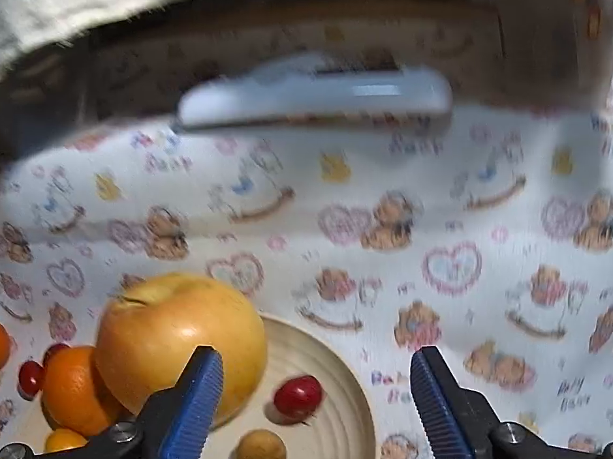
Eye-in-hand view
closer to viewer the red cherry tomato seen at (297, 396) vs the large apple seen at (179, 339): large apple
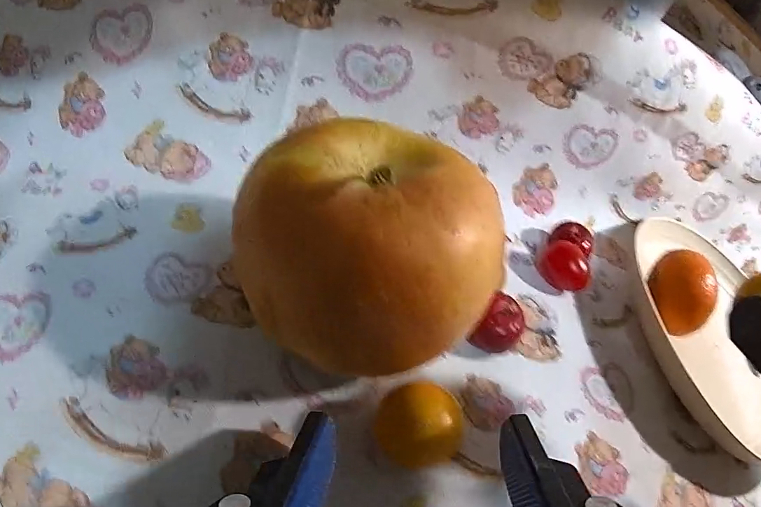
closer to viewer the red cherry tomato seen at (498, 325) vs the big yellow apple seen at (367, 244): big yellow apple
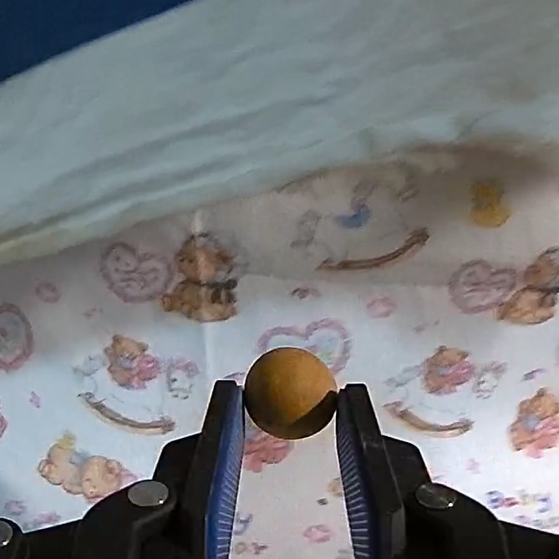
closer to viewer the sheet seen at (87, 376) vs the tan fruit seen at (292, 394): tan fruit
